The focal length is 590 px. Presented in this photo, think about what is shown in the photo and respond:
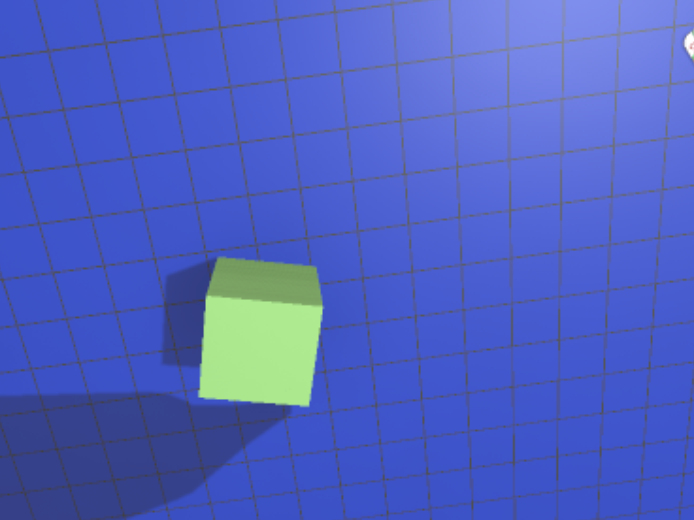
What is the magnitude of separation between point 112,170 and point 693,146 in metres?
0.21

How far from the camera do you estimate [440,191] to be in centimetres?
21.5

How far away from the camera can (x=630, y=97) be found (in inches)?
8.32

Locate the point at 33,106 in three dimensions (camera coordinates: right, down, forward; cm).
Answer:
(-10.5, -5.1, 18.9)

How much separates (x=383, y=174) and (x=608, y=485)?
175mm

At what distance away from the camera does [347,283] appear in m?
0.22

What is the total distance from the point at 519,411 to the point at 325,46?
0.17 m

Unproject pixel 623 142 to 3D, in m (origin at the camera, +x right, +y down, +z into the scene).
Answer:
(0.098, -0.042, 0.216)

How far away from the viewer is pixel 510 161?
8.43 inches

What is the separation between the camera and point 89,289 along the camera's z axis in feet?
0.70

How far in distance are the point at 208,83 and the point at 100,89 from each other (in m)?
0.04

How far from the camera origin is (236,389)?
0.19 meters

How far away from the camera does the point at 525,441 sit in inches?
10.11

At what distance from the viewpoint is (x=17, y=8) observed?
7.05 inches

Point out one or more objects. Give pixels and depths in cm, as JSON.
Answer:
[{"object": "block", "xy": [261, 332], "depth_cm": 18.6}]
